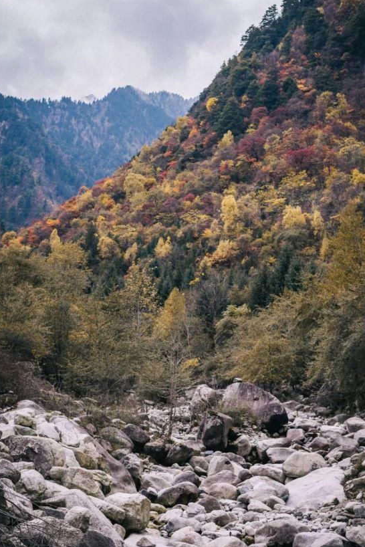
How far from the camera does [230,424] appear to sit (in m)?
18.7

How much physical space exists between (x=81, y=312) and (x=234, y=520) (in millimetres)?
19550

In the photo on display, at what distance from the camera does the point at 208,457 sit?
633 inches

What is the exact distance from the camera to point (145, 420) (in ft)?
66.3

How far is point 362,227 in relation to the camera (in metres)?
29.9

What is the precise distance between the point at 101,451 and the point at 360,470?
652 centimetres

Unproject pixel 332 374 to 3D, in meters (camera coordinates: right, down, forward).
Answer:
(6.26, 4.19, 19.46)

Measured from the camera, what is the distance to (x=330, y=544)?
321 inches

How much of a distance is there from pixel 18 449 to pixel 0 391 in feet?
25.5

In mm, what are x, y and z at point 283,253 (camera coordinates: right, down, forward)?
(10980, -2211, 50450)

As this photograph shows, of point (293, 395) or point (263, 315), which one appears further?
point (263, 315)

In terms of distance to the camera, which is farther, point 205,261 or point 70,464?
point 205,261

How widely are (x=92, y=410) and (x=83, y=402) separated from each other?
2.88 metres

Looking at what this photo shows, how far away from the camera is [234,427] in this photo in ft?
63.2

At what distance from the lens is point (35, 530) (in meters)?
5.26

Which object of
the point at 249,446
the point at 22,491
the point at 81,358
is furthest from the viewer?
the point at 81,358

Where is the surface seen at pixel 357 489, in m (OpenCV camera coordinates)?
(3.93, 4.84, 10.51)

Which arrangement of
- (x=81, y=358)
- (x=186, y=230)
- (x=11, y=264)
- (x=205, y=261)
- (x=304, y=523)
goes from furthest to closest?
1. (x=186, y=230)
2. (x=205, y=261)
3. (x=11, y=264)
4. (x=81, y=358)
5. (x=304, y=523)

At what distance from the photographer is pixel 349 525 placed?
29.5ft

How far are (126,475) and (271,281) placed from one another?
1417 inches

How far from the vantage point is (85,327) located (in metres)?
27.1

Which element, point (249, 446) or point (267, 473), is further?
point (249, 446)

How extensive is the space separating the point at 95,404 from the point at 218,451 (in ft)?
18.0
